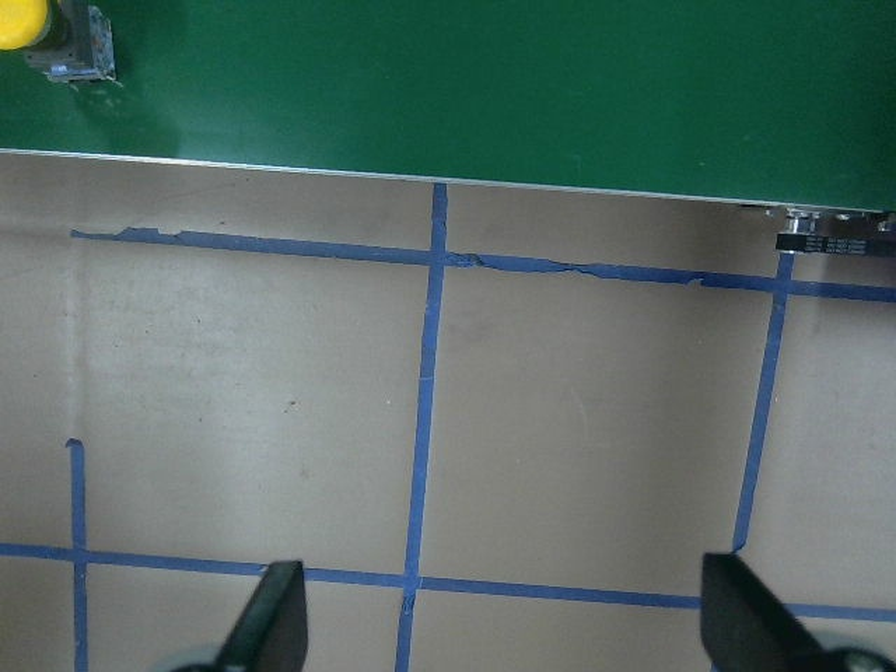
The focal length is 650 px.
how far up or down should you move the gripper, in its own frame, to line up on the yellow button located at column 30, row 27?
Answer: Up by 18.5 centimetres.
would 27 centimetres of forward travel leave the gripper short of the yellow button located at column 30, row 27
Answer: No.
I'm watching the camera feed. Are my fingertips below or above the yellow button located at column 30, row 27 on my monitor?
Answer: Below.
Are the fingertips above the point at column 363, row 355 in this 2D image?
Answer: No.
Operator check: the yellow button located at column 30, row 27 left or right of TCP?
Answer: Left.
